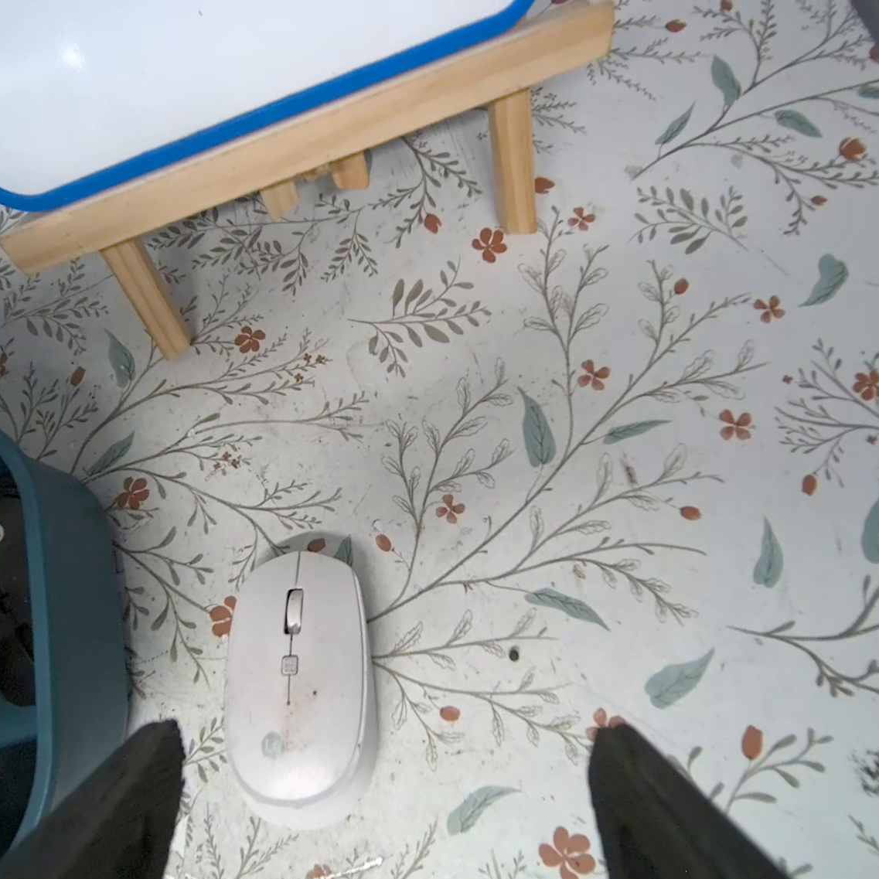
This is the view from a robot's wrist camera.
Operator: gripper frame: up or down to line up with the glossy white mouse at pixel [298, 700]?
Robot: down
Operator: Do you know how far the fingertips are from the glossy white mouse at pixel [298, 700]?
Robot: 114 millimeters
